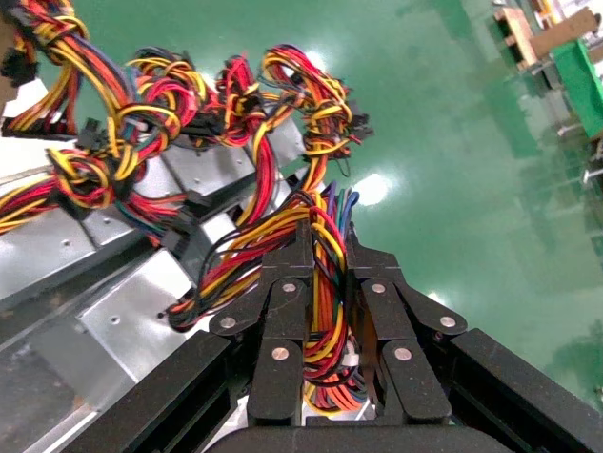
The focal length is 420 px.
Find which of the surface at (107,29) and the surface at (24,426) lies farther from the camera. the surface at (107,29)
Find which of the surface at (262,201) and the surface at (412,371) lies farther from the camera. the surface at (262,201)
Find which of the surface at (266,167) and the surface at (71,39) lies farther from the camera. the surface at (266,167)
does the surface at (221,216) exceed 200 millimetres in distance from the camera yes
Next, the distance between the surface at (71,39) and the surface at (24,426). about 301 millimetres
The surface at (266,167) and the surface at (412,371): distance? about 288 millimetres
